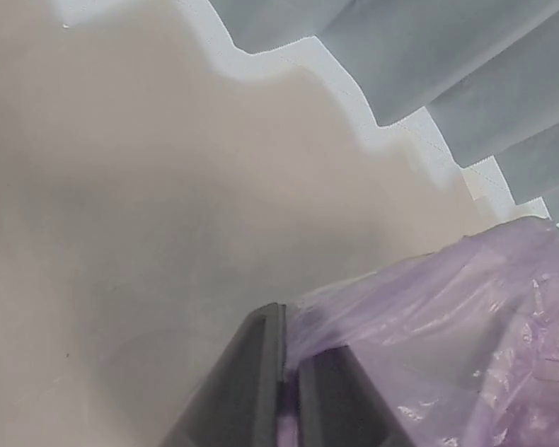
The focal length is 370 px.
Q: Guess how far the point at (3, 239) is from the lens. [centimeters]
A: 23.3
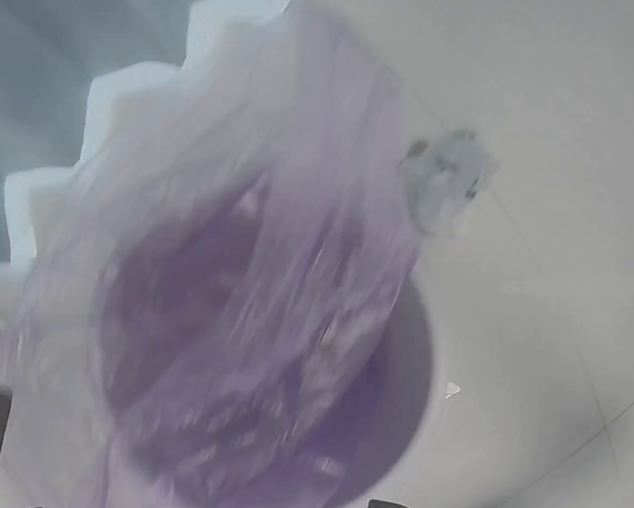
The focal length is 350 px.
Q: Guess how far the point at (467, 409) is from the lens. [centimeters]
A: 41.8
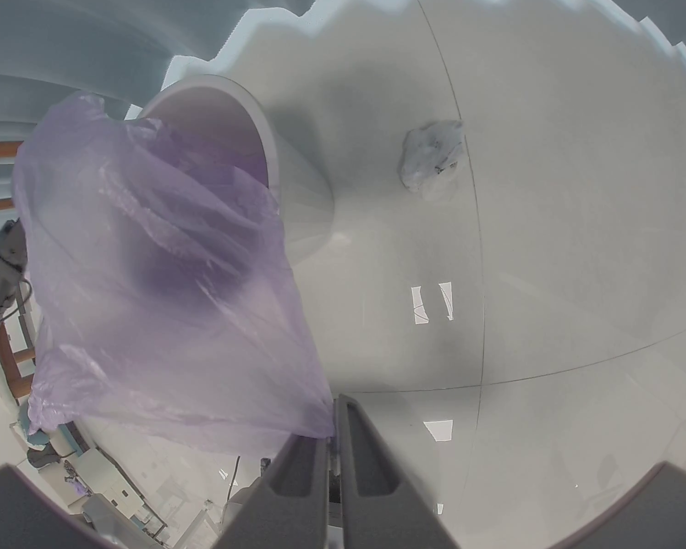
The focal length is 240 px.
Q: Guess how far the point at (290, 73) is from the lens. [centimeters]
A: 35.2
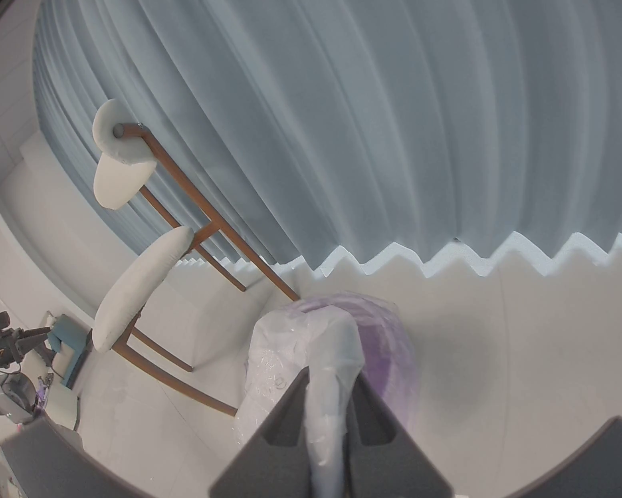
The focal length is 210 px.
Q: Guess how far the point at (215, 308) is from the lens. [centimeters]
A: 97.3
